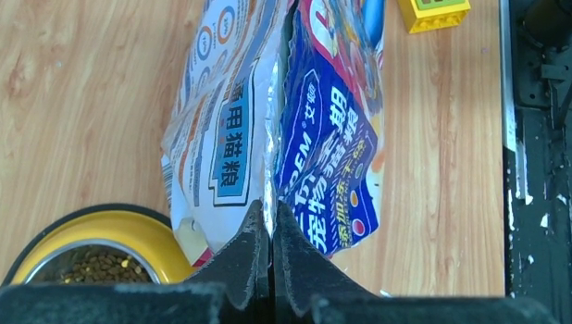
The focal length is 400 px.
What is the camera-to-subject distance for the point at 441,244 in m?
0.415

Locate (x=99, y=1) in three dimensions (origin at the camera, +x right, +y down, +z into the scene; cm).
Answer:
(-22.7, -19.5, 47.8)

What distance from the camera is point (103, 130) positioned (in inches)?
17.17

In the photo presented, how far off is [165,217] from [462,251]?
0.309 meters

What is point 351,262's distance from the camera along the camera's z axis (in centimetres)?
40.7

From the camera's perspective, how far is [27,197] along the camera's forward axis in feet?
1.360

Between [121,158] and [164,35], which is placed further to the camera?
[164,35]

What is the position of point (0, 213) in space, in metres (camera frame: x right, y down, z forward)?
(-0.301, 0.054, 0.410)

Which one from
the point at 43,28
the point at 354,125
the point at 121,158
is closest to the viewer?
the point at 354,125

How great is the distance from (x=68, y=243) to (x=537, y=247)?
463 millimetres

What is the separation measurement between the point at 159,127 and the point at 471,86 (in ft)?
1.168

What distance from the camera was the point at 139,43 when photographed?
465mm

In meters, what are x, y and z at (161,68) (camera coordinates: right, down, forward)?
(-0.144, -0.107, 0.457)

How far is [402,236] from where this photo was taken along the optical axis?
1.363 ft

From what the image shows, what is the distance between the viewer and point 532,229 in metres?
0.421

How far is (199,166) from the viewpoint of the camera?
0.648 ft

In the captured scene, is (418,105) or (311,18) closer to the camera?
(311,18)

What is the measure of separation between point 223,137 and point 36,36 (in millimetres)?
412

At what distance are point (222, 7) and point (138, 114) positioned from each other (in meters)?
0.219

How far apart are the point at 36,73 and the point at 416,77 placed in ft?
1.435

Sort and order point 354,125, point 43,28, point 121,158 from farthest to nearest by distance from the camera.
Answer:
point 43,28 > point 121,158 > point 354,125

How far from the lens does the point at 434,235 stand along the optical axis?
1.368ft
